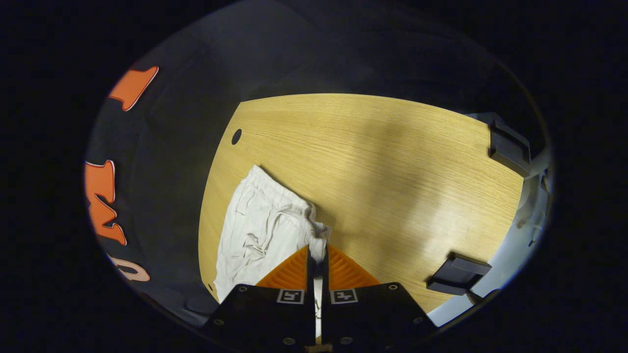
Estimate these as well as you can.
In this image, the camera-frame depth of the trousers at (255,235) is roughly 0.26 m.
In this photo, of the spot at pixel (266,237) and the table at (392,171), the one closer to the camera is the table at (392,171).
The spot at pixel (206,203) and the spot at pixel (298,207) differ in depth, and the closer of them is the spot at pixel (298,207).
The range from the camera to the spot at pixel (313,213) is 0.20 m.
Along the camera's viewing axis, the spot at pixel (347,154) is 0.21 m out.
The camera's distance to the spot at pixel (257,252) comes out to 0.24 m.
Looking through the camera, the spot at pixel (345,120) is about 0.22 m away.
